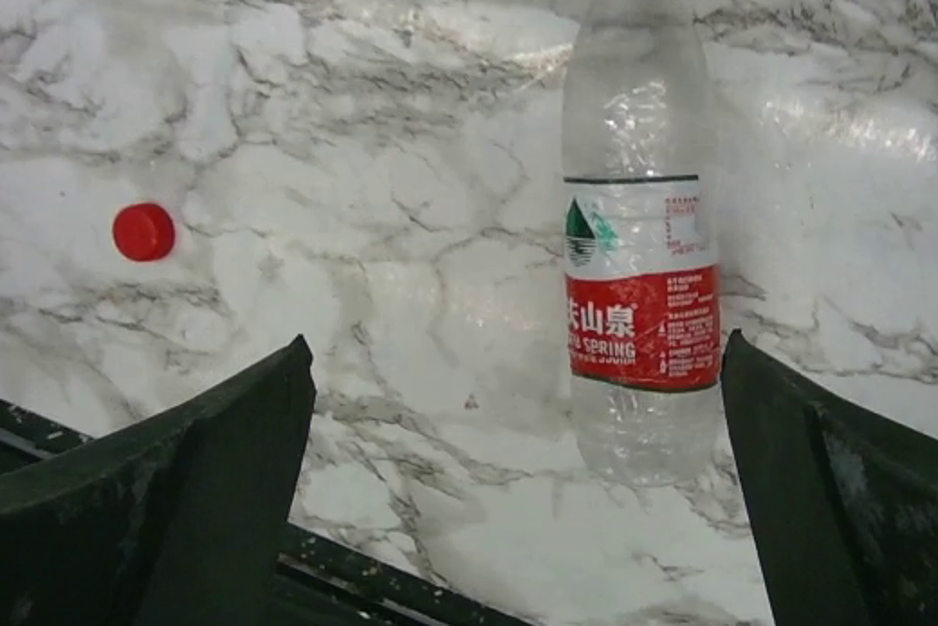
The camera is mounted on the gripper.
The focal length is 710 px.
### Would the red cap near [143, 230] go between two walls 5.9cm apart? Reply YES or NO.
YES

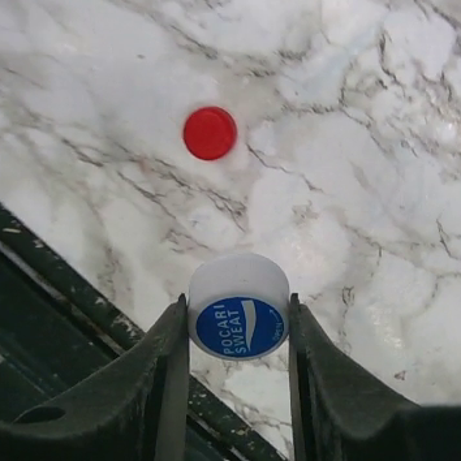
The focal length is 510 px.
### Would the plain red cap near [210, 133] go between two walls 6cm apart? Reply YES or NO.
YES

